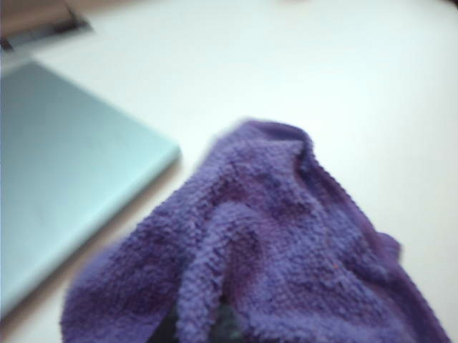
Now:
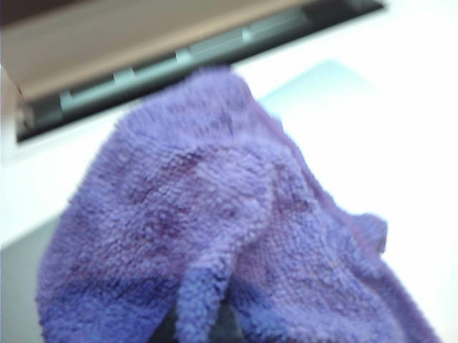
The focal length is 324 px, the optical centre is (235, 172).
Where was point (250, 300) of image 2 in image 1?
moved
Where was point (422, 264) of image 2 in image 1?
[53, 159]
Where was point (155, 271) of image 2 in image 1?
moved
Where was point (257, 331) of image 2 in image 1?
moved
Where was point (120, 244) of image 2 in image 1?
moved
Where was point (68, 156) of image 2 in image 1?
out of view
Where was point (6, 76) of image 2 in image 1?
out of view
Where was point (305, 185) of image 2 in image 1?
moved
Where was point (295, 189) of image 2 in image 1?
moved
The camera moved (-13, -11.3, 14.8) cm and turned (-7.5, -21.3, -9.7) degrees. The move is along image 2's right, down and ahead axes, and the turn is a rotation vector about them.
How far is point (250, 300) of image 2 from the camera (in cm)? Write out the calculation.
In image 1: it moved, so can't triangulate
Estimated depth ≈ 10.1 cm
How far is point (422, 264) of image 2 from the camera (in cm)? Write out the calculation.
In image 1: (53, 159)
Lens distortion: small
Without the rotation = (53, 159) rotated by (7.5, 21.3, 9.7) degrees = (195, 102)
Parallax in x = 195 − 422 = -227 px
Pixels from centre = 195 − 235 = -40 px
Depth = (focal length × move right − pixels from centre × move ahead) ÷ parallax = (324 × (-13) − (-40) × 14.8) ÷ (-227) = (-4212 − (-592)) ÷ (-227) = -3620 ÷ (-227) = 15.9 cm
